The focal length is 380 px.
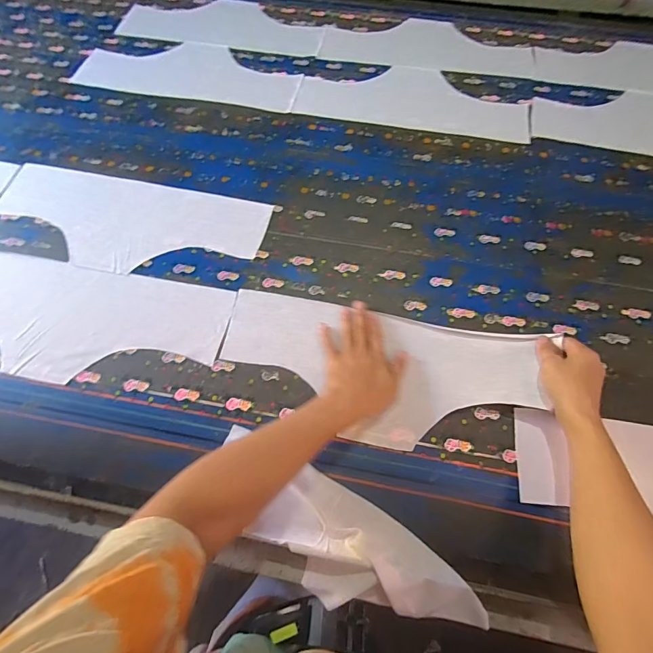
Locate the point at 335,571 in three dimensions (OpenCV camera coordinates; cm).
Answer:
(1.1, 28.7, 44.7)

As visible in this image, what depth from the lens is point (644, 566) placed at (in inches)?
13.30

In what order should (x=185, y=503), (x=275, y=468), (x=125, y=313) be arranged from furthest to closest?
(x=125, y=313)
(x=275, y=468)
(x=185, y=503)

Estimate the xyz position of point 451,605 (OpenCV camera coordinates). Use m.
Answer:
(0.139, 0.312, 0.426)

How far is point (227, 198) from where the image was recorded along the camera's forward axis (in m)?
0.69

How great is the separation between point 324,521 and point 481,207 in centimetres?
56.9

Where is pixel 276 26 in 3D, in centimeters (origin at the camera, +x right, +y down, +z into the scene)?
(-12.4, -73.6, 93.4)

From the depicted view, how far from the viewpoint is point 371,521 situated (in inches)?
18.23

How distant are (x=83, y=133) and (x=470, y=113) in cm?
80.4

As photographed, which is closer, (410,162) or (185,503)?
(185,503)

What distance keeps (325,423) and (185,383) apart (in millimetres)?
222

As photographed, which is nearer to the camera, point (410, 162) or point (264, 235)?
point (264, 235)

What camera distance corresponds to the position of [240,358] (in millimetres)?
555

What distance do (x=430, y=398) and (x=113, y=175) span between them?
2.312 feet

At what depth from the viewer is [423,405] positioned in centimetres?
52.7

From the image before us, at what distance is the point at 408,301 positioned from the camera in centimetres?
59.8

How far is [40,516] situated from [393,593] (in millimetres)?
438

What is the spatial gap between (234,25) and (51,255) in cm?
73.3

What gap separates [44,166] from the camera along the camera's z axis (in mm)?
743

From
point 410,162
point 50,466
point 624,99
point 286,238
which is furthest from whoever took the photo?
point 624,99

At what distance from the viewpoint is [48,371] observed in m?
0.55

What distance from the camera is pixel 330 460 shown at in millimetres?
497

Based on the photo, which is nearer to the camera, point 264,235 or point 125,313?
point 125,313
